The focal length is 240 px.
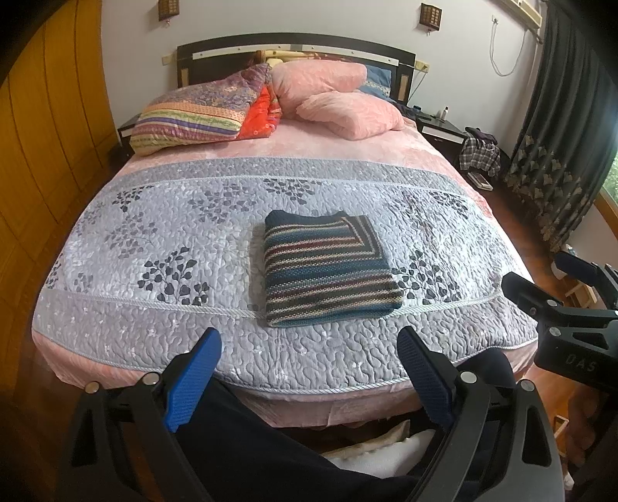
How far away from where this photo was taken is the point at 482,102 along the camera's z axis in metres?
1.365

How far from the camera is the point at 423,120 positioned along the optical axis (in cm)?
140.3

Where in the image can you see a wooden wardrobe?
(42, 146)

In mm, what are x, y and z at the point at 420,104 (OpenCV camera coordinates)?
(944, -1325, 1512)

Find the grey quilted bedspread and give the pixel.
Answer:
(162,239)

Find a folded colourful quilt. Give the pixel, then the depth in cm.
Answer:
[201,112], 49.4 cm

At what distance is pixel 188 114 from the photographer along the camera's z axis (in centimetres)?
48.6

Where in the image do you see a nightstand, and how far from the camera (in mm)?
(440, 128), 1399 mm

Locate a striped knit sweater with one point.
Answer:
[328,266]

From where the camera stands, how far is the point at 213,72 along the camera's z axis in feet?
3.770

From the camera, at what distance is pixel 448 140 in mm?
1478

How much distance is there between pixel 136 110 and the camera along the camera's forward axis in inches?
53.77

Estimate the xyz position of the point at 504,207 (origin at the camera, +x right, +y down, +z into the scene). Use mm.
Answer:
(1833, -508, 1611)

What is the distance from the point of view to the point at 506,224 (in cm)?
145.5

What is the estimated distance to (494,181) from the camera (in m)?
1.758

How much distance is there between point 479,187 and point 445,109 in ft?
2.511
